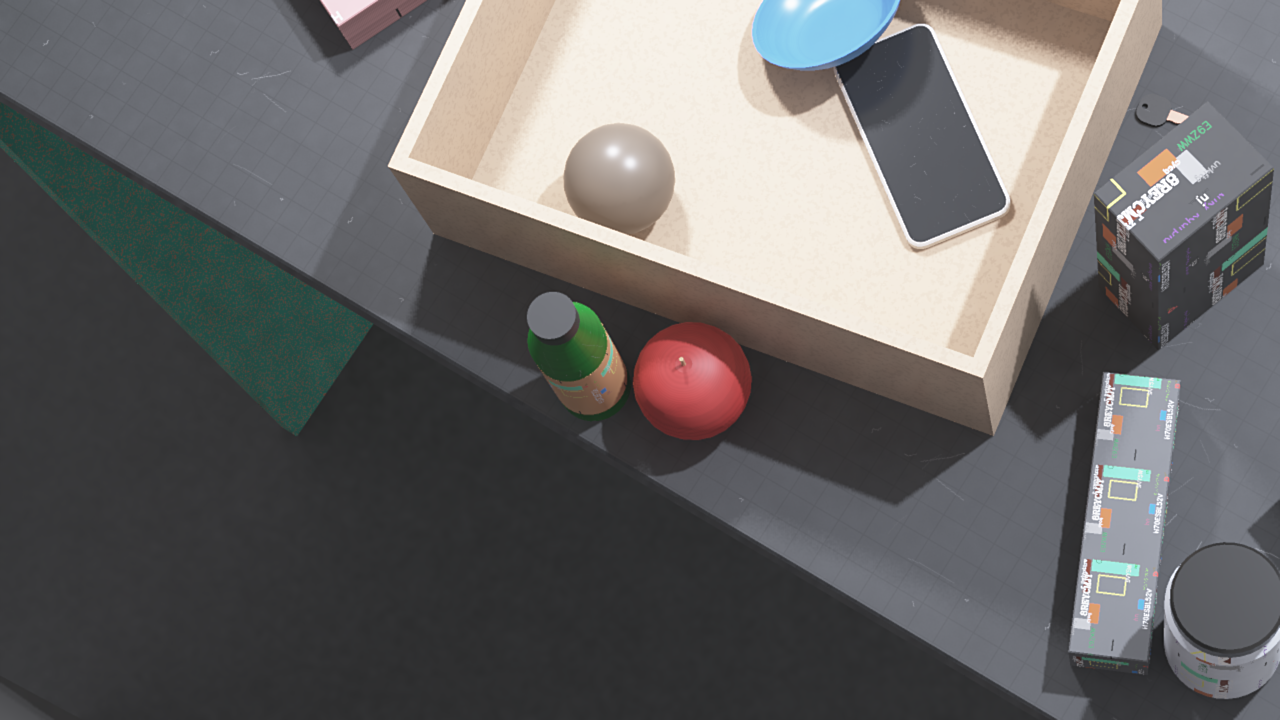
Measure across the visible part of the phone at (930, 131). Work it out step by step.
Physical size ~ 7.1 cm
Endpoints: (871, 158), (971, 114)
Apparent size = sqrt((971 - 871)**2 + (158 - 114)**2) = 109 px
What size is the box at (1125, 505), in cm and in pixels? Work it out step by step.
Physical size ~ 18.2 cm
Endpoints: (1107, 669), (1141, 376)
Apparent size = sqrt((1141 - 1107)**2 + (669 - 376)**2) = 295 px
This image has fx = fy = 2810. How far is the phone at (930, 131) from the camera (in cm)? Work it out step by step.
Depth = focal length * physical size / apparent size = 2810 * 7.1 / 109 = 183.0 cm
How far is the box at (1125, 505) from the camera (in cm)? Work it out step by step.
Depth = focal length * physical size / apparent size = 2810 * 18.2 / 295 = 173.4 cm
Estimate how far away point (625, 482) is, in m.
2.76
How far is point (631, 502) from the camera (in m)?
2.75
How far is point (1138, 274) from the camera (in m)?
1.68
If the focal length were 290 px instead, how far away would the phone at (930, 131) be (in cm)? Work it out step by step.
Depth = focal length * physical size / apparent size = 290 * 7.1 / 109 = 18.9 cm
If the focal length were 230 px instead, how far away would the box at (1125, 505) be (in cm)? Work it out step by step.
Depth = focal length * physical size / apparent size = 230 * 18.2 / 295 = 14.2 cm
